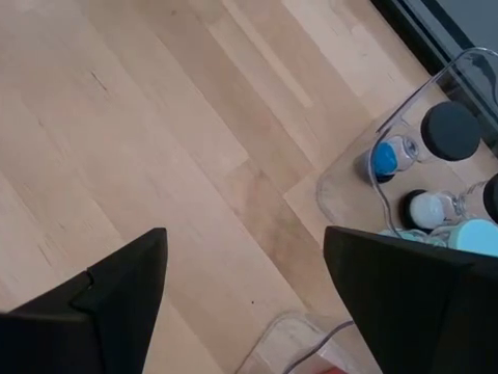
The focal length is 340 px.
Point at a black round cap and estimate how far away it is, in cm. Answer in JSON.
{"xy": [449, 125], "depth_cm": 25.5}
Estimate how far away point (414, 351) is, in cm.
6.7
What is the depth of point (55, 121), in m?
0.301
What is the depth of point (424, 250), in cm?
7.4
